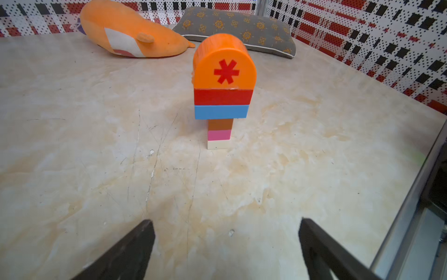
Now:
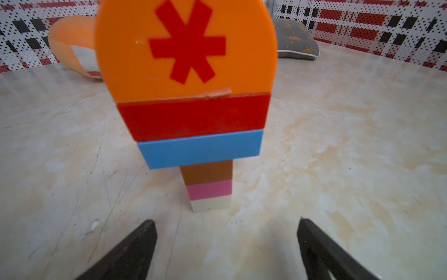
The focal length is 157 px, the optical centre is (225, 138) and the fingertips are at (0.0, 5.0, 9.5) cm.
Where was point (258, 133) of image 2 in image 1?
[246, 106]
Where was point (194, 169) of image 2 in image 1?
[215, 122]
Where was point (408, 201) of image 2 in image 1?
[319, 151]
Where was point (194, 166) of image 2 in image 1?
[215, 120]
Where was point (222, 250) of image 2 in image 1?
[223, 165]
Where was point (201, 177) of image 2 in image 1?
[217, 127]
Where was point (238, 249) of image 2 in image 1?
[231, 165]
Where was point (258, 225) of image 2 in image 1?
[241, 156]
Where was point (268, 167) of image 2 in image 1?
[249, 130]
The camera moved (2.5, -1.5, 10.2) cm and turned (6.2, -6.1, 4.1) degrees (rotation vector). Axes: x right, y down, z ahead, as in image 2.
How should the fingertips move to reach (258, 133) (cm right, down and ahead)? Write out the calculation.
Match in image 1: (246, 106)
Lens distortion: small, but non-square pixels can throw off triangulation
Depth by eye ~ 7.8 cm
Right of the camera = (x - centre x) * depth / focal length = (258 - 225) * 7.8 / 157 = 1.6 cm
Down from the camera = (y - centre y) * depth / focal length = (133 - 138) * 7.8 / 157 = -0.2 cm
Offset = (right, down, depth) - fingertips = (1.6, -0.2, 7.8) - (0.0, 5.0, 9.5) = (1.6, -5.2, -1.7) cm
Between the fingers? no
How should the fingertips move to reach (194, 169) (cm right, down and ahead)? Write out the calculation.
Match in image 1: (215, 122)
Lens distortion: small
Corrected for the turn = (215, 122) rotated by (-6.2, 6.1, -4.1) degrees = (231, 139)
Disparity in x = 231 - 194 = 37 px
Pixels from centre = 231 - 225 = 6 px
Depth = (focal length * move right - pixels from centre * move ahead) / disparity = (157 * 2.5 - 6 * 10.2) / 37 = (392.5 - 61.2) / 37 = 331.3 / 37 = 9.0 cm
Right of the camera = (x - centre x) * depth / focal length = (194 - 225) * 9.0 / 157 = -1.8 cm
Down from the camera = (y - centre y) * depth / focal length = (169 - 138) * 9.0 / 157 = 1.8 cm
Offset = (right, down, depth) - fingertips = (-1.8, 1.8, 9.0) - (0.0, 5.0, 9.5) = (-1.8, -3.2, -0.5) cm
Between the fingers? no
